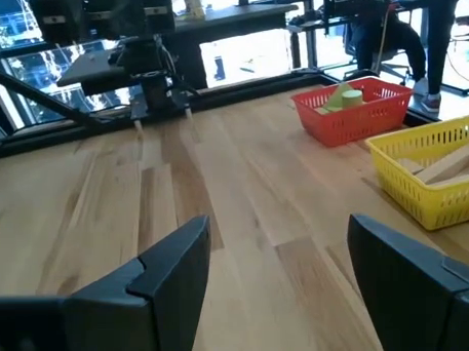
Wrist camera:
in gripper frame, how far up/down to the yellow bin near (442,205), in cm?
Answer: 7.4 down
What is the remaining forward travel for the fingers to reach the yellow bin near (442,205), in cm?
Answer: 16.5
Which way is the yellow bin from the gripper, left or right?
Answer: right
